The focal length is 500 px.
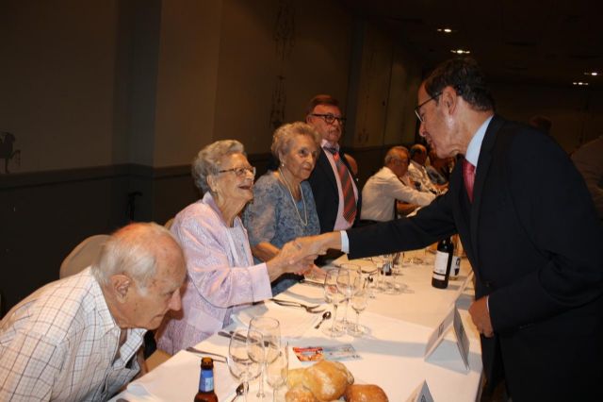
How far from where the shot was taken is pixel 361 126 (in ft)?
34.8

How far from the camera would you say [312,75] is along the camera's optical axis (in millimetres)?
7766

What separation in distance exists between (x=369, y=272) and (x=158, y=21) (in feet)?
9.32

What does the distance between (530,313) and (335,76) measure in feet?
25.5

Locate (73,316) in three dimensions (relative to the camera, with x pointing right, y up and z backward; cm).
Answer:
(-62, -31, -134)

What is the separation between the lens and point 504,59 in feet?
41.8

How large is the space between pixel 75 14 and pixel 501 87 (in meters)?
18.4

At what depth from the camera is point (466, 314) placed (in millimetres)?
2424

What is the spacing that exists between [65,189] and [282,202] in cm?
177

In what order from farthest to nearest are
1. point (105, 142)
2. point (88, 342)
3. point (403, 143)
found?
1. point (403, 143)
2. point (105, 142)
3. point (88, 342)

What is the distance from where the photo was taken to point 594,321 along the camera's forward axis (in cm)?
174

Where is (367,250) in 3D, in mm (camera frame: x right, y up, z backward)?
(326, -243, -2438)

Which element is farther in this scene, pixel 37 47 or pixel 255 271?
pixel 37 47

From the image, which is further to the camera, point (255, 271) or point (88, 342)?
point (255, 271)

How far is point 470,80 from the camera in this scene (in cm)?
182

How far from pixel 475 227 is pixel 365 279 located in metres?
0.51

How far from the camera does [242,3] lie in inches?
217

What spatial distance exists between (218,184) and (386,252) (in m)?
0.89

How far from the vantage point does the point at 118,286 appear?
4.72 ft

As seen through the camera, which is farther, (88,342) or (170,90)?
(170,90)

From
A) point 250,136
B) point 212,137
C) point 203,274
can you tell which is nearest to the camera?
point 203,274

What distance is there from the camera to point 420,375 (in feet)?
5.62

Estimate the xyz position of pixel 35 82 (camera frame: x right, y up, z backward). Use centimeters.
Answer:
(-179, 79, -333)
